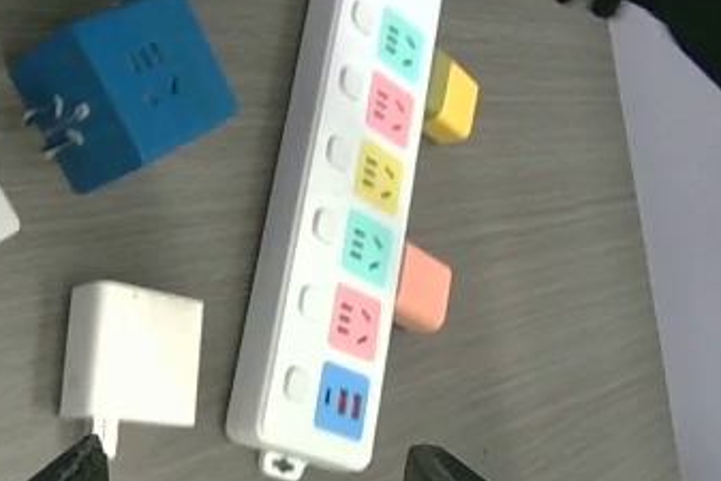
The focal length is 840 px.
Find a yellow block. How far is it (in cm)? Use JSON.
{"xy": [452, 105], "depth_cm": 50.9}
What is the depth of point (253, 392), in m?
0.401
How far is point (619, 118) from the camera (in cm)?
70.1
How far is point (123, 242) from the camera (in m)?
0.387
